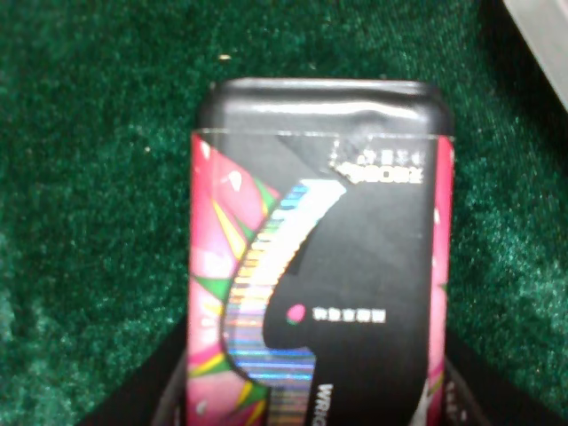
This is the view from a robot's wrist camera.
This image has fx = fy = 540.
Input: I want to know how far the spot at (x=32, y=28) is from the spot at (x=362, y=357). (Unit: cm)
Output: approx. 10.0cm
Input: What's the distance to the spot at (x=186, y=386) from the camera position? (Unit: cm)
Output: approx. 8.5cm
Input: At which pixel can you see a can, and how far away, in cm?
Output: (x=319, y=267), 7.9cm
